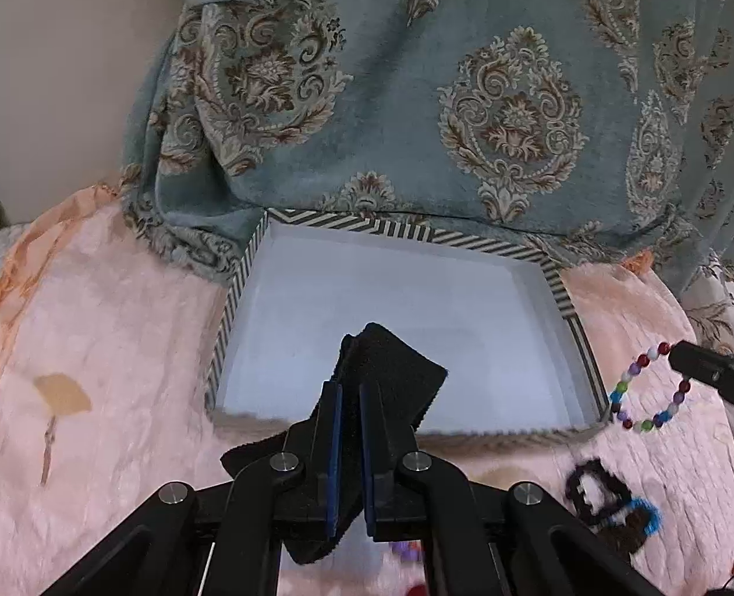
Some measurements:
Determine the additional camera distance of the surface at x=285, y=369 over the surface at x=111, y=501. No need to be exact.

Approx. 4 in.

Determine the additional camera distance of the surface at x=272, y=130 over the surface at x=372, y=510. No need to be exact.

Approx. 11 in.

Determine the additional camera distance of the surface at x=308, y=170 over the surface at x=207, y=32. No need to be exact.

Approx. 5 in.

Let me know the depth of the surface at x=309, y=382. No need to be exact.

Approx. 11 in.

